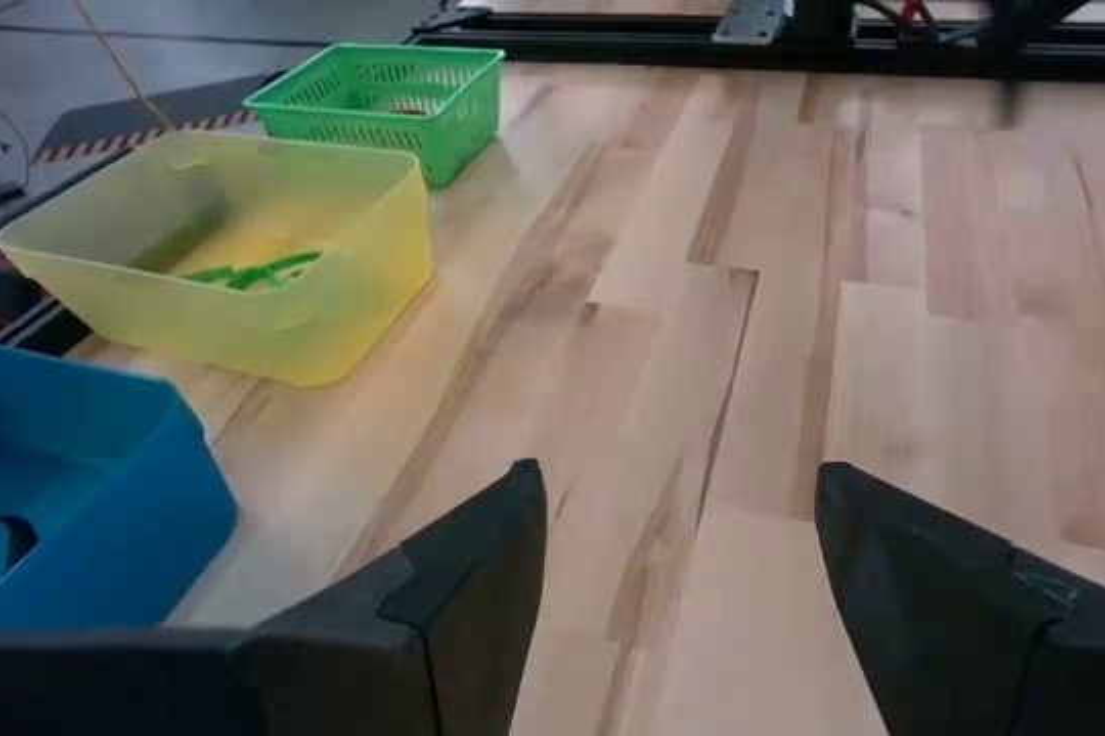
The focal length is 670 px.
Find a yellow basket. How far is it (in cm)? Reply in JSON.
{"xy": [215, 201], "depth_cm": 42.1}
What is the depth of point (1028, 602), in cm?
6.2
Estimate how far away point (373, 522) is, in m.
0.27
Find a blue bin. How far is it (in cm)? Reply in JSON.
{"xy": [89, 461], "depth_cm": 30.0}
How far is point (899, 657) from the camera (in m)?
0.08
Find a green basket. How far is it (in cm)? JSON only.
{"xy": [406, 99], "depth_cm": 52.2}
